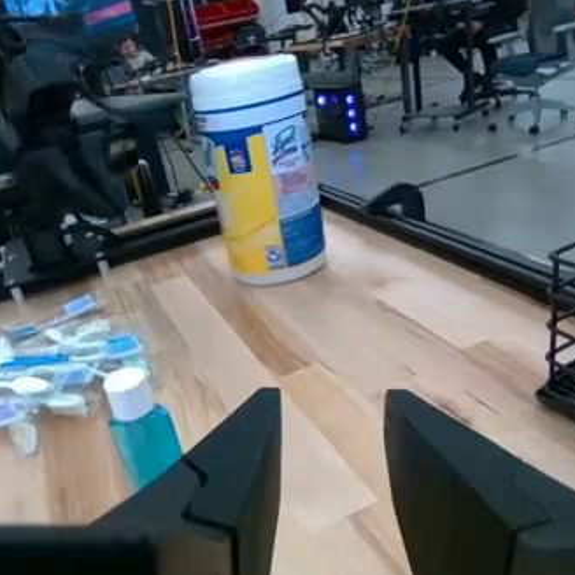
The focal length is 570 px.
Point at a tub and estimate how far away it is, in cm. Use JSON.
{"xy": [263, 170], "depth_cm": 53.3}
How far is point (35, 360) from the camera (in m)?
0.464
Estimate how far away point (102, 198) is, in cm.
48.9
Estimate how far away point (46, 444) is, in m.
0.412
